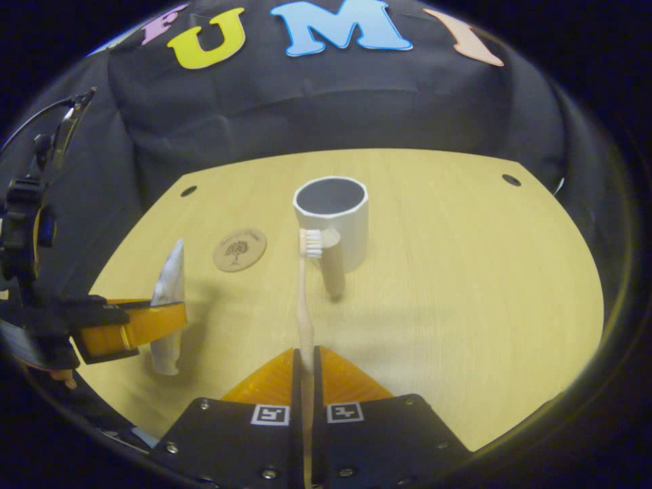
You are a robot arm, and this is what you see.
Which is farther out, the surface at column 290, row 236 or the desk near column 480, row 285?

The surface at column 290, row 236.

